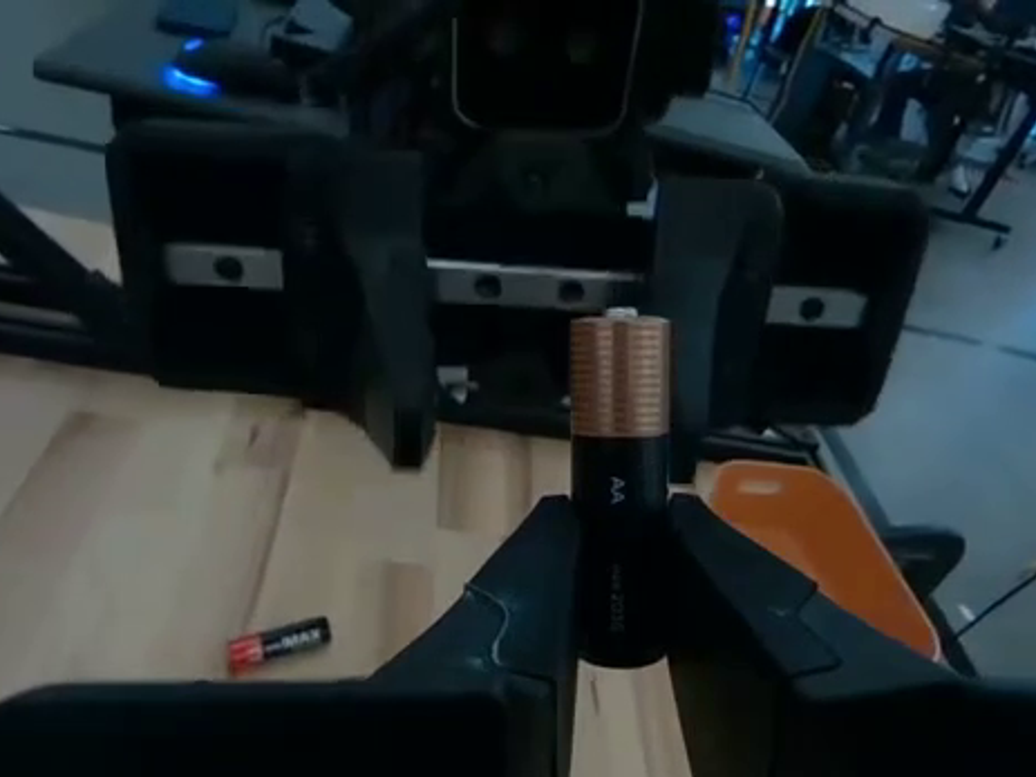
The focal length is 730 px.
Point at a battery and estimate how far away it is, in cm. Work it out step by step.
Position in the image: (303, 637)
Endpoints: (230, 657), (330, 627)
Size in pixels = sqrt((330 - 230)^2 + (657 - 627)^2) = 104 px
Actual size ≈ 4.8 cm
Distance from the camera = focal length * actual size / size in pixels = 730 * 4.8 / 104 = 33.7 cm
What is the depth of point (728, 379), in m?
0.165
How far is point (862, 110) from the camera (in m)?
4.234
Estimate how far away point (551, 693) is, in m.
0.061
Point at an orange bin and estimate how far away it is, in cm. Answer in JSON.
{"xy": [782, 502], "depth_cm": 51.1}
